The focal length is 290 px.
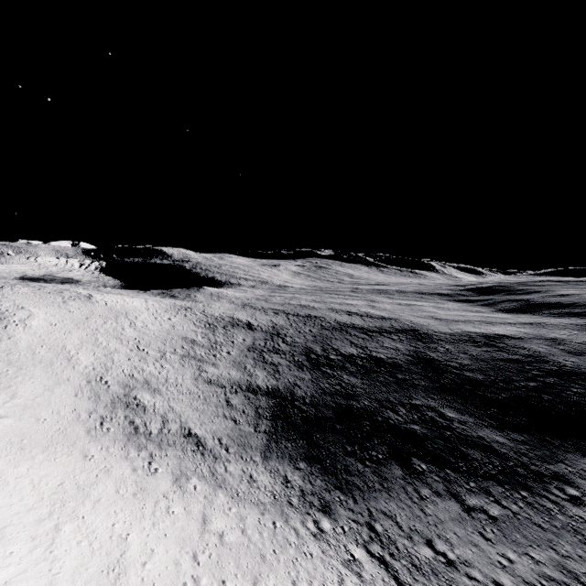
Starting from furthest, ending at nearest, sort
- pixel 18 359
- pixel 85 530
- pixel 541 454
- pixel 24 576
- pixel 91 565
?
pixel 18 359 → pixel 541 454 → pixel 85 530 → pixel 91 565 → pixel 24 576

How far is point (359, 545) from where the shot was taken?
77.0ft

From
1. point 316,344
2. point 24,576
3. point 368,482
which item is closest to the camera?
point 24,576

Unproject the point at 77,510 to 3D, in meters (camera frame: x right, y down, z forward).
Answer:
(-15.97, 16.11, 21.70)

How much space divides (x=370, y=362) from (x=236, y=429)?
99.6ft

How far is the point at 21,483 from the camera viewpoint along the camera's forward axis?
880 inches

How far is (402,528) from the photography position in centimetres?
2470

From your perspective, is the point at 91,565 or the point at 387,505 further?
the point at 387,505

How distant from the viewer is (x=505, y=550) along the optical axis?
22.0 metres

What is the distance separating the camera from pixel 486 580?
19969mm

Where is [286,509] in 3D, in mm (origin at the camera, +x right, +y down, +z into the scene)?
(-632, 19943, 26984)

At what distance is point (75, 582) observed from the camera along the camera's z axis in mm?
16156

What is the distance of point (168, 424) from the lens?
35.9 metres

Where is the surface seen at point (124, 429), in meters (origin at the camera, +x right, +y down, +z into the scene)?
(-19.03, 15.42, 33.00)

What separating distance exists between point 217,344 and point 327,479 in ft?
119

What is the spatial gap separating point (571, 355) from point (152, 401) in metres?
72.2

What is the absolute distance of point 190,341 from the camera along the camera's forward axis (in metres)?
59.0

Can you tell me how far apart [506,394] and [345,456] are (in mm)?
27877

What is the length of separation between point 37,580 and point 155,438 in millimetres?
17757

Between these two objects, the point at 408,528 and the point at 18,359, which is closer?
the point at 408,528

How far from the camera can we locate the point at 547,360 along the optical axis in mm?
53312

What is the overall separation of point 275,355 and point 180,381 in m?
19.6

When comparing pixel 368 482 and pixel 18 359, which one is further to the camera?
pixel 18 359
